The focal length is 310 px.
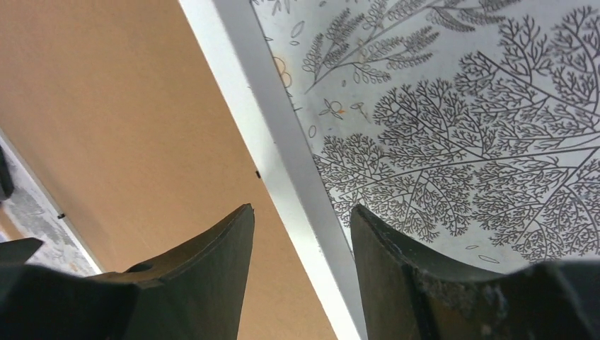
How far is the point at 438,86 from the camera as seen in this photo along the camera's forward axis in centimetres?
12.5

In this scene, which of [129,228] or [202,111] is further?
[129,228]

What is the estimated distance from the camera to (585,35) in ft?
0.321

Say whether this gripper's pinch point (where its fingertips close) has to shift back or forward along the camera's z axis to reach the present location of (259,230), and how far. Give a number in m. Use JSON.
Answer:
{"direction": "forward", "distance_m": 0.049}

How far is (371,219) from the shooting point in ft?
0.390

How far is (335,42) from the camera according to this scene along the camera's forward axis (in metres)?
0.136

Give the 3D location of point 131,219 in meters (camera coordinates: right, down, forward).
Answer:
(-0.164, 0.044, 0.290)

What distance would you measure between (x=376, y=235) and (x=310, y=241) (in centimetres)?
8.3

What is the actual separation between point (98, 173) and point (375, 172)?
0.262m

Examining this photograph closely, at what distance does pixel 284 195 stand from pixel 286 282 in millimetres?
75

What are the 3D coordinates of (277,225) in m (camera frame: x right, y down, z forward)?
(-0.016, 0.032, 0.189)

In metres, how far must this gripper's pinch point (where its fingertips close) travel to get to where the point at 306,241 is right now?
0.037

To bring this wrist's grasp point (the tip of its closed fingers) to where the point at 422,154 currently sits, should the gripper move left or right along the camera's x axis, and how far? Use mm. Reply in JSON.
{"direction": "right", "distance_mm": 56}

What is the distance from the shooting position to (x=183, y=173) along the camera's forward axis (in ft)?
0.697

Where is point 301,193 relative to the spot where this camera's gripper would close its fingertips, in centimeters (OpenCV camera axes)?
(0.0, -0.8, 2.0)

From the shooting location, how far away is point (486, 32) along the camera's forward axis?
10.9 centimetres

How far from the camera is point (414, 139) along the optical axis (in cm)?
14.0

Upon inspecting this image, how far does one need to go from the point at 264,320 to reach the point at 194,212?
106 millimetres

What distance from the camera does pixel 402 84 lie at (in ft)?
0.430

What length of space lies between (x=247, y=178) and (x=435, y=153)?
0.104m

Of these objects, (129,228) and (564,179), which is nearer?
(564,179)

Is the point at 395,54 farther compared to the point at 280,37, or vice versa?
the point at 280,37

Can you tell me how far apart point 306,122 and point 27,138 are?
0.357 m

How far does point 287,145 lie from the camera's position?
0.535 ft

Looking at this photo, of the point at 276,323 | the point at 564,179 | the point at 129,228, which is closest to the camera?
the point at 564,179

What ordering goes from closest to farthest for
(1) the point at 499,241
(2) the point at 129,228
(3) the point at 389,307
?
(3) the point at 389,307
(1) the point at 499,241
(2) the point at 129,228

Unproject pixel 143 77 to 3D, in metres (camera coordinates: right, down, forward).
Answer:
(-0.100, -0.061, 0.192)
